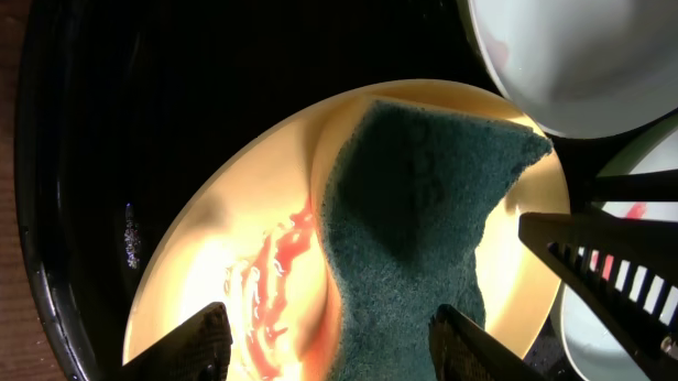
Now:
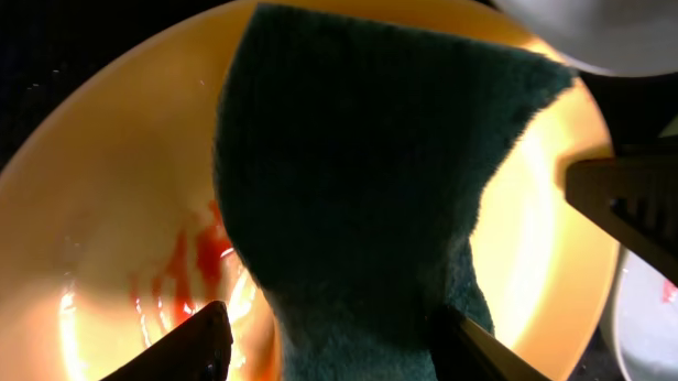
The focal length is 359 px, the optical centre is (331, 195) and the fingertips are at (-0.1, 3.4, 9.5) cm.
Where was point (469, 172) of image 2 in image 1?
[483, 204]
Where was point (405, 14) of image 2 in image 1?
[447, 101]
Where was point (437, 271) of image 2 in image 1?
[457, 270]
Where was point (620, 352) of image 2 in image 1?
[564, 337]
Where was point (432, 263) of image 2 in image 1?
[455, 264]
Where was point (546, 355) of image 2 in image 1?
[513, 335]
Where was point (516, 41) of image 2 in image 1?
[512, 116]
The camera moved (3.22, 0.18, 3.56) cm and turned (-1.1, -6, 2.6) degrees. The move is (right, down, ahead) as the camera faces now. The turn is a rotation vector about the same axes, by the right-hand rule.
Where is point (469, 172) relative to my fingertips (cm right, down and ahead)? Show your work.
Same point in image 1: (483, 204)
Lens distortion: small
Corrected for the turn = (483, 204) rotated by (1.1, 6, -2.6) degrees = (530, 189)
Parallax in x = 530 - 469 = 61 px
Pixels from centre = 530 - 331 = 199 px
Depth = (focal length · move right - pixels from centre · move ahead) / parallax = (359 · 3.22 - 199 · 3.56) / 61 = (1155.98 - 708.44) / 61 = 447.54 / 61 = 7.3 cm
Right of the camera = (x - centre x) · depth / focal length = (469 - 331) · 7.3 / 359 = 2.8 cm
Down from the camera = (y - centre y) · depth / focal length = (172 - 195) · 7.3 / 359 = -0.5 cm
From the fingertips = (right, down, depth) - fingertips = (2.8, -0.5, 7.3) - (-0.1, 3.4, 9.5) = (2.9, -3.9, -2.2) cm
Between the fingers? no
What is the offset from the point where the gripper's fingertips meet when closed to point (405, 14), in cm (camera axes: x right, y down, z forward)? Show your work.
Same point in image 1: (447, 101)
Lens distortion: small
Corrected for the turn = (447, 101) rotated by (1.1, 6, -2.6) degrees = (486, 83)
Parallax in x = 486 - 405 = 81 px
Pixels from centre = 486 - 331 = 155 px
Depth = (focal length · move right - pixels from centre · move ahead) / parallax = (359 · 3.22 - 155 · 3.56) / 81 = (1155.98 - 551.8) / 81 = 604.18 / 81 = 7.5 cm
Right of the camera = (x - centre x) · depth / focal length = (405 - 331) · 7.5 / 359 = 1.5 cm
Down from the camera = (y - centre y) · depth / focal length = (14 - 195) · 7.5 / 359 = -3.8 cm
From the fingertips = (right, down, depth) - fingertips = (1.5, -3.8, 7.5) - (-0.1, 3.4, 9.5) = (1.6, -7.2, -2.0) cm
Between the fingers? no
